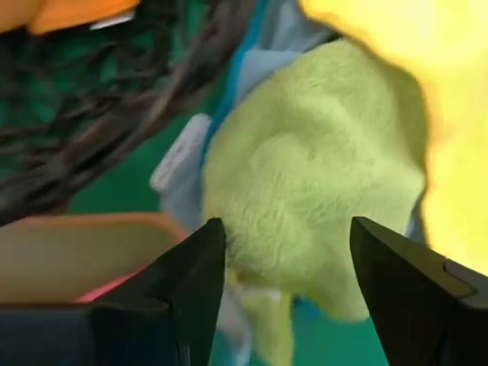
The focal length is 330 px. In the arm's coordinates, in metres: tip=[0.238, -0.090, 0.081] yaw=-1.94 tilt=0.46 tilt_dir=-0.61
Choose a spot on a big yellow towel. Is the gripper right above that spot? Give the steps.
Big yellow towel: at (479, 133)
Spot straight below the gripper: (280, 236)
Offset right in the picture ~ 0.124 m
Offset up in the picture ~ 0.052 m
Picture right, in the arm's axes = (cos(yaw), sin(yaw)) = (cos(-1.94), sin(-1.94)) = (-0.361, -0.933)
Picture up, in the arm's axes = (-sin(yaw), cos(yaw)) = (0.933, -0.361)
Move = offset right * picture right + offset up * picture up = 0.124 * (-0.361, -0.933) + 0.052 * (0.933, -0.361) = (0.004, -0.134) m
New position = tip + move = (0.238, -0.090) + (0.004, -0.134) = (0.242, -0.224) m
Length of the move = sqrt(0.004**2 + (-0.134)**2) = 0.134 m
Lined up (within 0.02 m)? 0.134 >= 0.02, so no
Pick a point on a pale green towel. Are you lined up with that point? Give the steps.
Pale green towel: at (306, 173)
Spot straight below the gripper: (280, 236)
Offset right in the picture ~ 0.012 m
Offset up in the picture ~ 0.024 m
Picture right, in the arm's axes = (cos(yaw), sin(yaw)) = (cos(-1.94), sin(-1.94)) = (-0.361, -0.933)
Picture up, in the arm's axes = (-sin(yaw), cos(yaw)) = (0.933, -0.361)
Move = offset right * picture right + offset up * picture up = 0.012 * (-0.361, -0.933) + 0.024 * (0.933, -0.361) = (0.018, -0.020) m
New position = tip + move = (0.238, -0.090) + (0.018, -0.020) = (0.256, -0.110) m
Length of the move = sqrt(0.018**2 + (-0.020)**2) = 0.027 m
Lined up (within 0.02 m)? 0.027 >= 0.02, so no
